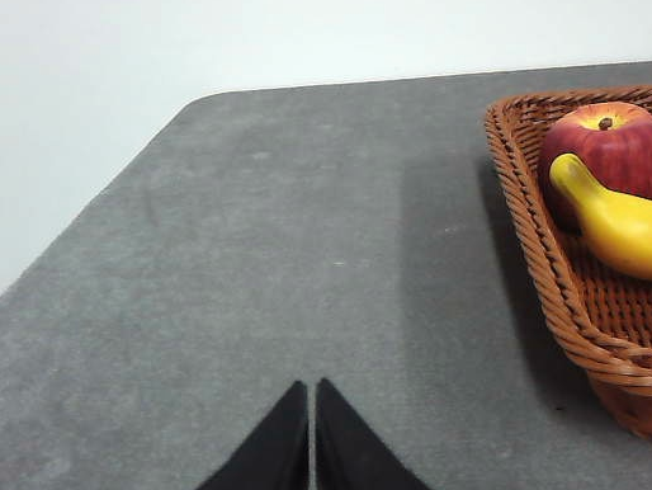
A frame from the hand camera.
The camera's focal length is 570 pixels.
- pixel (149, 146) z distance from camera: 62.0 centimetres.
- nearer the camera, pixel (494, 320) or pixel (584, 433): Pixel (584, 433).
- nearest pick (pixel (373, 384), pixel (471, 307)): Pixel (373, 384).
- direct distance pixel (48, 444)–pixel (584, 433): 24.0 centimetres.
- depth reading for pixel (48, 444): 26.6 centimetres.
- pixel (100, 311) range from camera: 35.5 centimetres.
